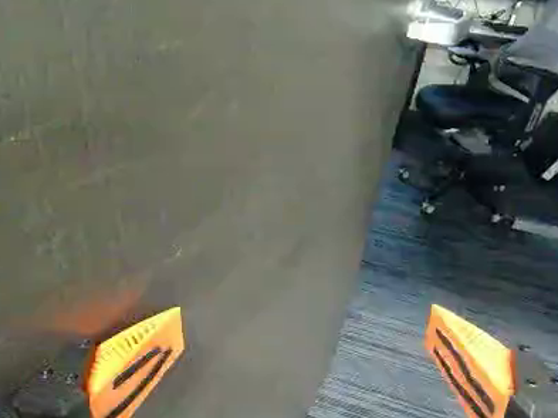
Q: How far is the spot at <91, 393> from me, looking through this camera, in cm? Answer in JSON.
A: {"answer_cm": 11.7}
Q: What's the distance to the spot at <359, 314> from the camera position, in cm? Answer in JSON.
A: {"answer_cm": 122.7}
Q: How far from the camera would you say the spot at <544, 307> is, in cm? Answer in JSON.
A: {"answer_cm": 127.8}
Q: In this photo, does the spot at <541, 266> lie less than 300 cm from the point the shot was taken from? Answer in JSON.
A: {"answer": true}
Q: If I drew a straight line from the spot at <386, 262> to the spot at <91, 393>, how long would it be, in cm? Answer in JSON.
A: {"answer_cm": 146.9}
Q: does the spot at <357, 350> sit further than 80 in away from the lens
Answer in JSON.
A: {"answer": false}
